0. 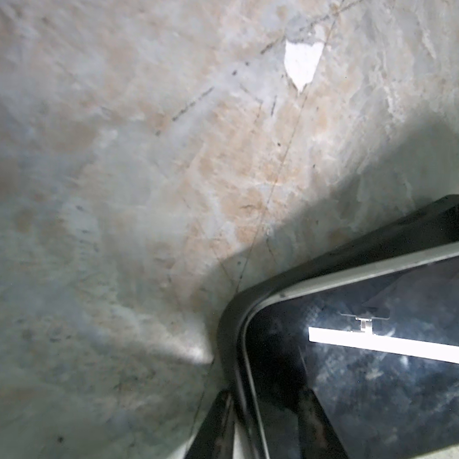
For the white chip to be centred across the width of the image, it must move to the left.
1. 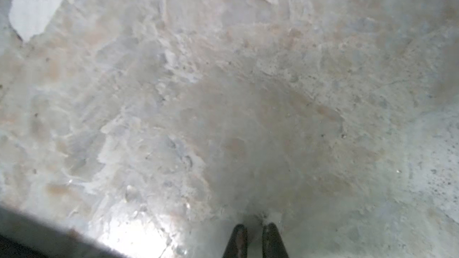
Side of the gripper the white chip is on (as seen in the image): left
